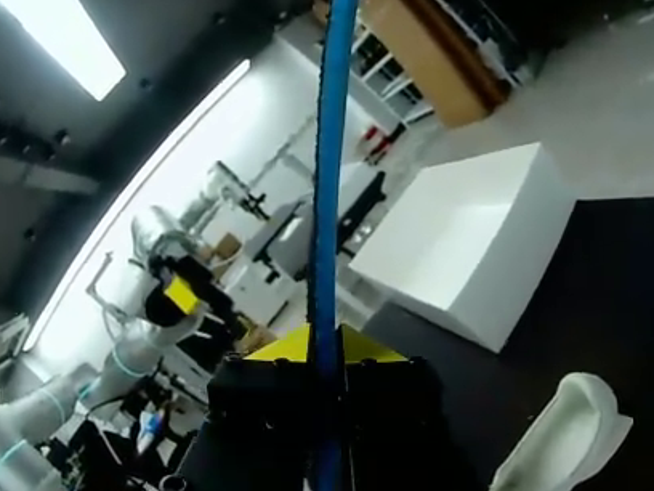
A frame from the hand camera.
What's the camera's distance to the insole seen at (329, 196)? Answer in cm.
9.5
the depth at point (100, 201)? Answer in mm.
4024
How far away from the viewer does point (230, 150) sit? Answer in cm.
432.4
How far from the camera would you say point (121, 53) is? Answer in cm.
275.4
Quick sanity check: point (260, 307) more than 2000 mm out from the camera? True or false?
True.
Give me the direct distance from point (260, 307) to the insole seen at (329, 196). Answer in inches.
151.0
